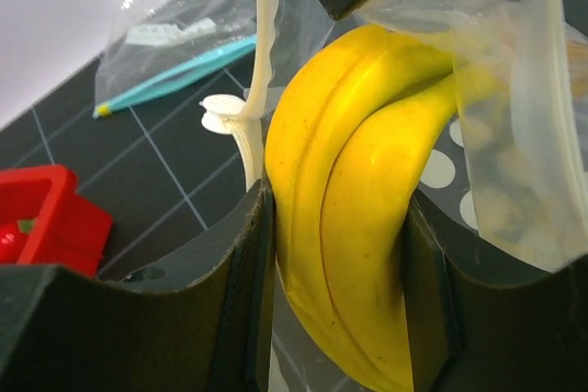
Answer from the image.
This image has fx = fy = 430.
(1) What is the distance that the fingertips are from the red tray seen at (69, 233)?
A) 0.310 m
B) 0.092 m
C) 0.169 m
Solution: A) 0.310 m
